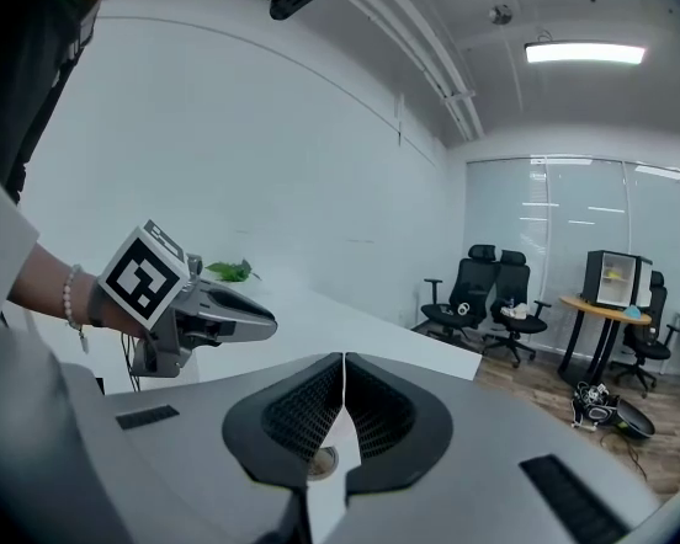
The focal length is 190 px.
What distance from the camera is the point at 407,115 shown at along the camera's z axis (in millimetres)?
1458

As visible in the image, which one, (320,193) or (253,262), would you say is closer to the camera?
(253,262)

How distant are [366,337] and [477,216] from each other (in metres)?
2.46

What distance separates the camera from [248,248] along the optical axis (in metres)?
0.86

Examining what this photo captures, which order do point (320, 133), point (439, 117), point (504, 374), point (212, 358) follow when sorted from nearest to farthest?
point (212, 358) < point (320, 133) < point (504, 374) < point (439, 117)

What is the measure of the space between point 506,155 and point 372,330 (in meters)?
2.77

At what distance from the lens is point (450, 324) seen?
60.56 inches

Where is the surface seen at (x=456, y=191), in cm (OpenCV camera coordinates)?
(161.3, -111.4, 216.6)

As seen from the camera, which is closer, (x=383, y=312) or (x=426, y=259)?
(x=383, y=312)

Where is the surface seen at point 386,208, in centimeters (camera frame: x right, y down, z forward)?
(38.1, -52.6, 145.7)

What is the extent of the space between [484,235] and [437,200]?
0.79 meters

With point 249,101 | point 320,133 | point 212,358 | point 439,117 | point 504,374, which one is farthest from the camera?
point 439,117

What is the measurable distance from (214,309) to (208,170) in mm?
826

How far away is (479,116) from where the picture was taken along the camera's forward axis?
1.70 metres

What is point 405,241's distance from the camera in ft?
5.66

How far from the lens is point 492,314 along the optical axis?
1.71 m

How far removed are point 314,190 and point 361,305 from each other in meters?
0.92

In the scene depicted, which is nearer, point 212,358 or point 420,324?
point 212,358

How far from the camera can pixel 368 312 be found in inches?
60.42

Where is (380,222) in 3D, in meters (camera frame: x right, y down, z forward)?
(0.320, -0.400, 1.433)

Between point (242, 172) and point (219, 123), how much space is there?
10.45 inches

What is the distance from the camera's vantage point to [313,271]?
1121 millimetres

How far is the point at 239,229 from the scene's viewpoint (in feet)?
2.67
